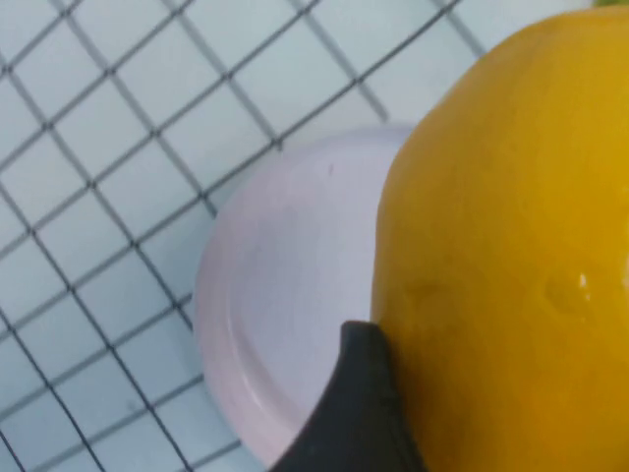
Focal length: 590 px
Does the pink dish seen at [286, 325] appear closer to the camera than point [388, 276] in this picture? True or false? False
Note to self: check how much farther point [317, 210] is from the camera than point [598, 409]. Measure in millimeters. 185mm
Point [526, 374] — depth in millimeters? 90mm
How far off is point [164, 310] from whoever took this picture in millimeters? 308mm
How far is the pink dish seen at [286, 325] to point [317, 210] in millimeters? 58mm
